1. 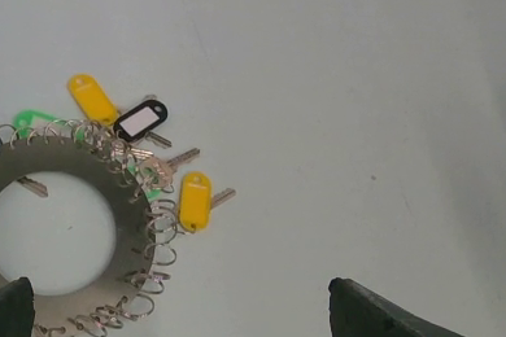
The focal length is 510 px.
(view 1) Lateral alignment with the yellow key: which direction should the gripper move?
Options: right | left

left

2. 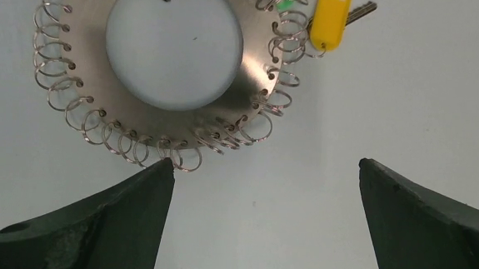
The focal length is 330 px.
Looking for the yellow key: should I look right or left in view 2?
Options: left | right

right

